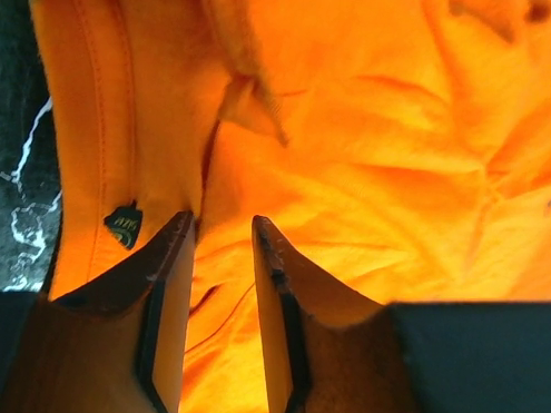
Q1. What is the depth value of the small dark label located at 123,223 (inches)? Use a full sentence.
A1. The small dark label located at 123,223 is at a depth of 5.6 inches.

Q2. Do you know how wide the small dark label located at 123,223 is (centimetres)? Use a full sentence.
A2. The small dark label located at 123,223 has a width of 1.2 centimetres.

